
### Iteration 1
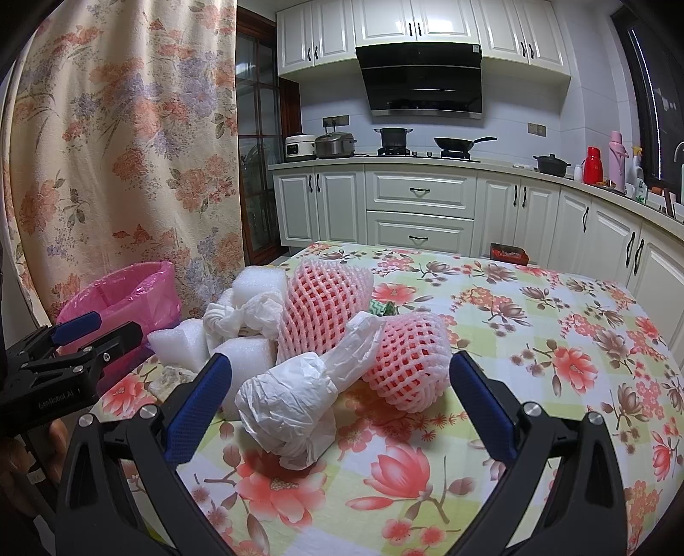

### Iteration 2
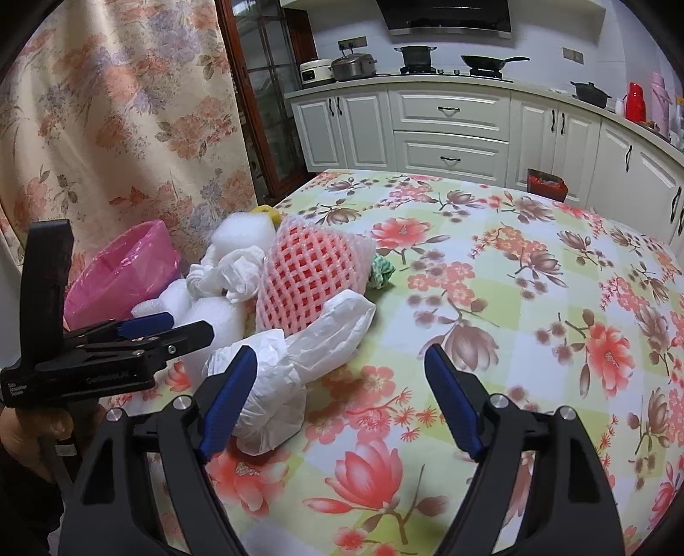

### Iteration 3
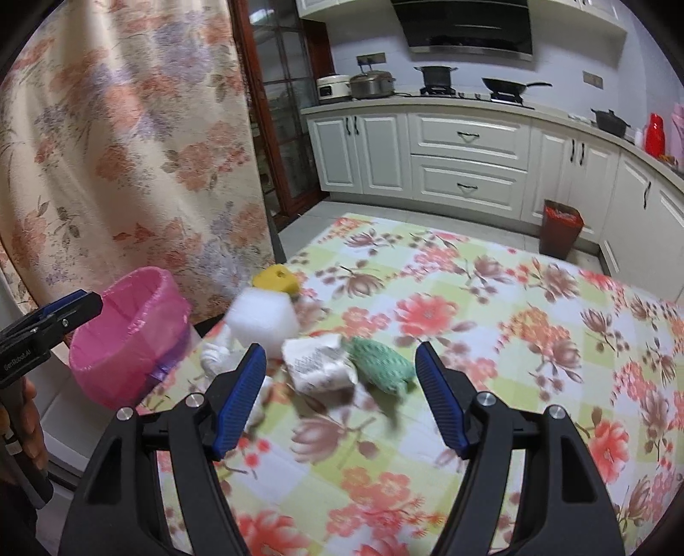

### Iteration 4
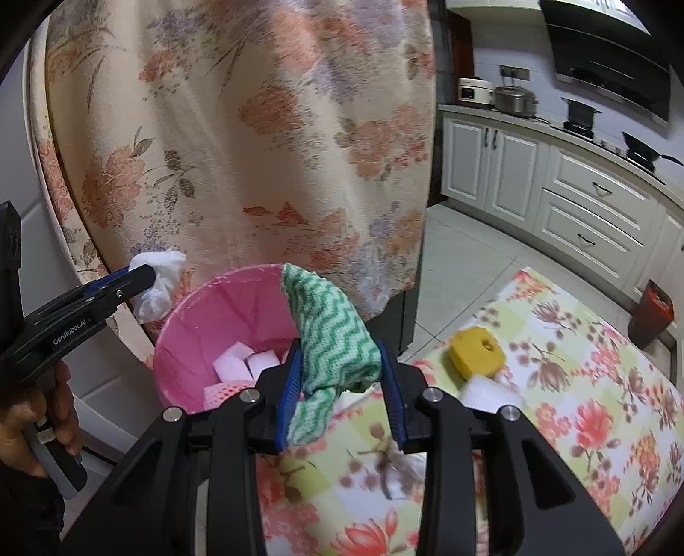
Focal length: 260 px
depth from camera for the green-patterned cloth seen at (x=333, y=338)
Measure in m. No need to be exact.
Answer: 0.1 metres
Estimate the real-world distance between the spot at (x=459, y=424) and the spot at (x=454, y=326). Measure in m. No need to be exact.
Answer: 1.1 metres
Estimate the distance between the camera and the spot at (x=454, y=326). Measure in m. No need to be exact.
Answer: 1.1 metres
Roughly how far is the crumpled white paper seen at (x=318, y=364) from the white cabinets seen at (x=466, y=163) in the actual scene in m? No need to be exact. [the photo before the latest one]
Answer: 1.5 metres
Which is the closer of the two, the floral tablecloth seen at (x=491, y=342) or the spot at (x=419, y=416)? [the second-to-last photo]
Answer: The spot at (x=419, y=416)
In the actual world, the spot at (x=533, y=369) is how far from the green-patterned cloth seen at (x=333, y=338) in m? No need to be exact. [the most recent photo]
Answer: 0.3 metres
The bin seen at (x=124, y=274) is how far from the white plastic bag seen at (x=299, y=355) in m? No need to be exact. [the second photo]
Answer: 0.3 metres
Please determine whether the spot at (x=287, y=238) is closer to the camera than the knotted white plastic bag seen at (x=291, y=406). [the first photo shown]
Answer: No
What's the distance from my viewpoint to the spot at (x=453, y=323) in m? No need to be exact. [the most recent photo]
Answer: 1.1 metres
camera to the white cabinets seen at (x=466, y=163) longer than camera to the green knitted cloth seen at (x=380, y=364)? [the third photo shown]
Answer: Yes
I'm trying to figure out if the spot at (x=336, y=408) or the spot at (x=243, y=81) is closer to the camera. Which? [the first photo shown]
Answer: The spot at (x=336, y=408)
